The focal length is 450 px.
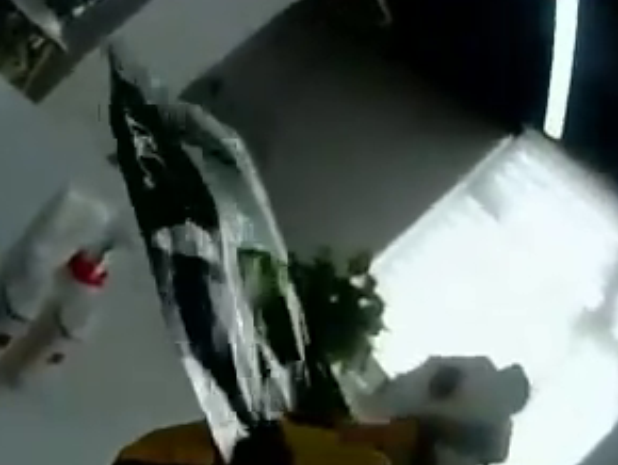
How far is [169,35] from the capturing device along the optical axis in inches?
95.74

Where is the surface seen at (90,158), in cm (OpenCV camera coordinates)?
(-53.9, -18.1, 101.8)

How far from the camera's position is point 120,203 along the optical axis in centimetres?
98.9

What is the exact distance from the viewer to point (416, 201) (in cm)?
271.0

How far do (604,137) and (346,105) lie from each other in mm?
1796

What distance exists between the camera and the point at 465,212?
2.611 metres

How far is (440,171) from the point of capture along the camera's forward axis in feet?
9.012

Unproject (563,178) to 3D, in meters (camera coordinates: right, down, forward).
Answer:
(1.612, -0.322, 2.509)

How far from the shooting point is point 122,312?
2.035 feet

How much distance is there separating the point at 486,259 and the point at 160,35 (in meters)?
2.311

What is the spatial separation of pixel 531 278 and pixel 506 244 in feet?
0.837

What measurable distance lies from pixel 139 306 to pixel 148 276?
135mm

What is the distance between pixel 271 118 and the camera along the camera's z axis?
3.191 meters

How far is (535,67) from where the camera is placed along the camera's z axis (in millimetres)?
2463

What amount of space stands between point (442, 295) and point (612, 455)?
1371mm

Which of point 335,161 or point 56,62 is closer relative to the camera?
point 56,62

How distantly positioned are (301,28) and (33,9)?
2202mm

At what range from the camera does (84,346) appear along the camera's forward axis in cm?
47.0

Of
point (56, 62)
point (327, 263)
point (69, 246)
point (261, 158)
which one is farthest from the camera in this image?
point (261, 158)

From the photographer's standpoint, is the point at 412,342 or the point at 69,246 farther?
the point at 412,342

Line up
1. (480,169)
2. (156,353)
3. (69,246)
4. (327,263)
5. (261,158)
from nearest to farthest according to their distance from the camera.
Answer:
(69,246)
(156,353)
(327,263)
(480,169)
(261,158)

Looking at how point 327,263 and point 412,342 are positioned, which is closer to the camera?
point 327,263

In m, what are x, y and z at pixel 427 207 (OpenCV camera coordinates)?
(0.720, -0.143, 2.681)
